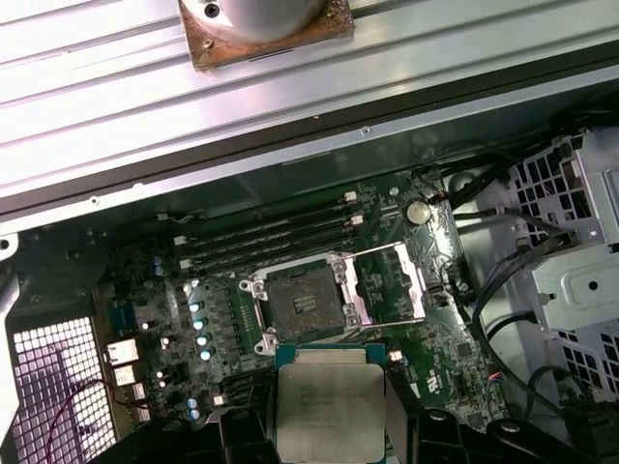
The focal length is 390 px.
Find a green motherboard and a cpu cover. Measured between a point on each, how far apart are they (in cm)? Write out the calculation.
Green motherboard: at (430, 333), depth: about 32.5 cm
Cpu cover: at (391, 281), depth: about 32.9 cm
Gap in the image plane: about 5.5 cm
Depth gap = 32.9 - 32.5 = 0.4 cm
Distance = sqrt(gap in the image plane^2 + depth gap^2) = sqrt(5.5^2 + 0.4^2) = 5.5 cm
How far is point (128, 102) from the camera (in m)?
0.363
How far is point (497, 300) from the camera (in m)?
0.341
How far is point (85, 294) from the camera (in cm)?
27.4
